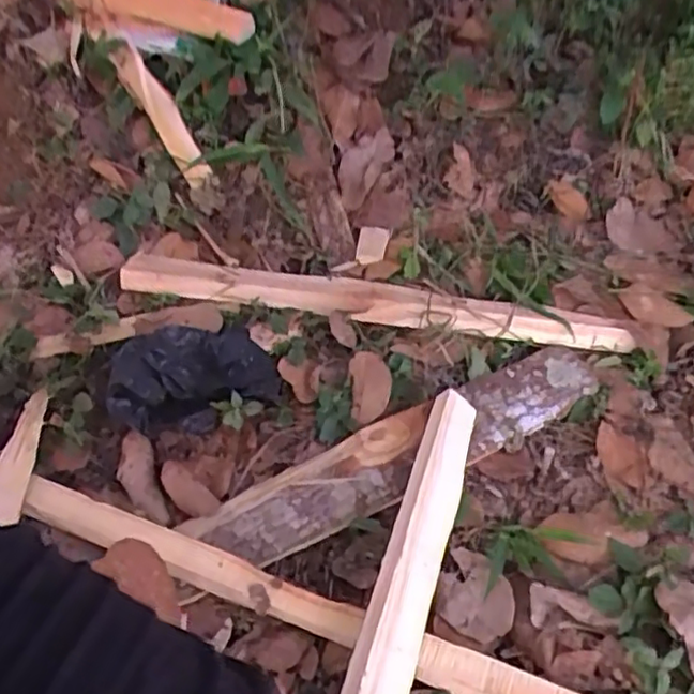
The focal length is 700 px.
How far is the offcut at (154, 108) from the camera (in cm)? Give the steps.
Endpoints: (118, 48), (206, 180)
True size ~ 23.4 cm
Apparent size = sqrt((206 - 118)**2 + (180 - 48)**2) = 159 px
Depth = focal length * true size / apparent size = 700 * 23.4 / 159 = 103.0 cm
